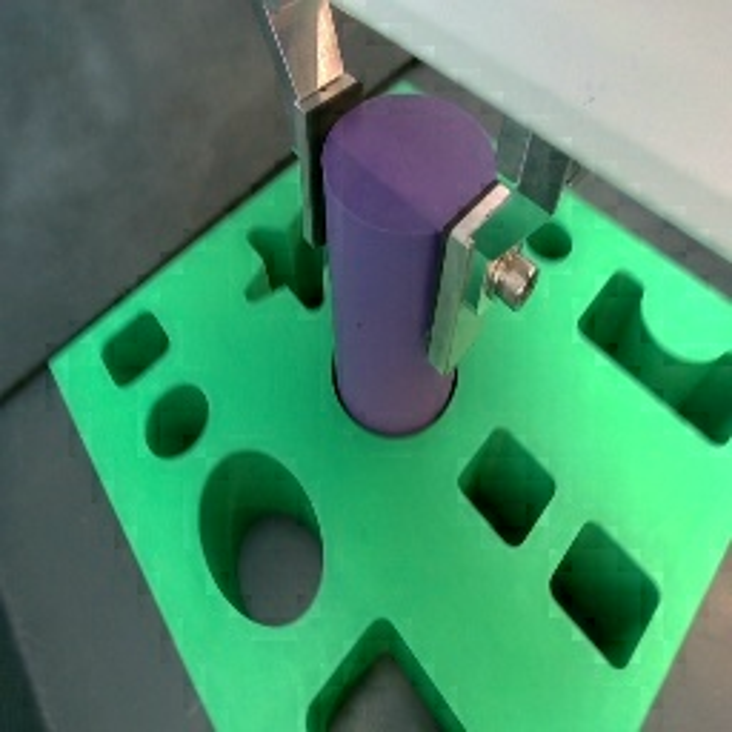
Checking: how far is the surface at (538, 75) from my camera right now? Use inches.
2.7

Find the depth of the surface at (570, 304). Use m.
0.195

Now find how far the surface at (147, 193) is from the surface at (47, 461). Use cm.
13.4

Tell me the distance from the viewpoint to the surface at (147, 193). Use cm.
28.4

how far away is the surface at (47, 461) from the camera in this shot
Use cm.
23.6

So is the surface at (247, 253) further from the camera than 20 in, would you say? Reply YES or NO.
NO

